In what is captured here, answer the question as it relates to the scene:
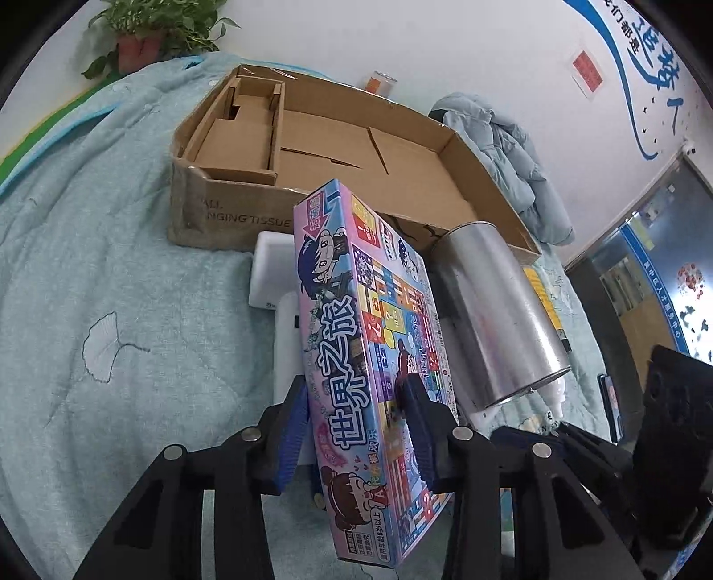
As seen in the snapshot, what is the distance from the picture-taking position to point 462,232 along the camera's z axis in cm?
24.6

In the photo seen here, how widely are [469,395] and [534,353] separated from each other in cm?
6.5

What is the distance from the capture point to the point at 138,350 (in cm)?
14.8

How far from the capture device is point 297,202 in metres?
0.185

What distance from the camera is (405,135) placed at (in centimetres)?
51.8

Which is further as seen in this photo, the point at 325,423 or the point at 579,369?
the point at 579,369

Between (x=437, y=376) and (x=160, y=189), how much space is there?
312 millimetres

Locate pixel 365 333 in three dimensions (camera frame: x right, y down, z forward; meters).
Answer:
(0.004, 0.010, 0.109)

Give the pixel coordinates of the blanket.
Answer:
[89,268]

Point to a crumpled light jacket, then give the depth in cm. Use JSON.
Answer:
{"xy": [504, 152], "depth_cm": 57.6}

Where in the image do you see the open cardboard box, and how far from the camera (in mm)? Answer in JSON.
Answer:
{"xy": [357, 152], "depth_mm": 408}

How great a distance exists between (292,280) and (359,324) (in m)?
0.091

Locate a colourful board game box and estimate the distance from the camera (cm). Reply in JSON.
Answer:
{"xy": [361, 348], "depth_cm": 10.6}

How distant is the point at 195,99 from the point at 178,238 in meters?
0.389

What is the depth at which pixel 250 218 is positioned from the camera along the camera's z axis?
18.9 cm

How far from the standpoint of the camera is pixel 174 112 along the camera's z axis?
0.954 feet

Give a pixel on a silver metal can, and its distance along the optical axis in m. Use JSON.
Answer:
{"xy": [499, 312], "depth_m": 0.204}

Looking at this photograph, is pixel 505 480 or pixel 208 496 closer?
pixel 505 480

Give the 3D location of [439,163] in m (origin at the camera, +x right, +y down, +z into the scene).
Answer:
(0.191, -0.334, 0.547)

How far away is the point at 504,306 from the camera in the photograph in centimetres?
20.4

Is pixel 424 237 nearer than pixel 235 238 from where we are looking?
No

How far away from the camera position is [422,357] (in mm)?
155
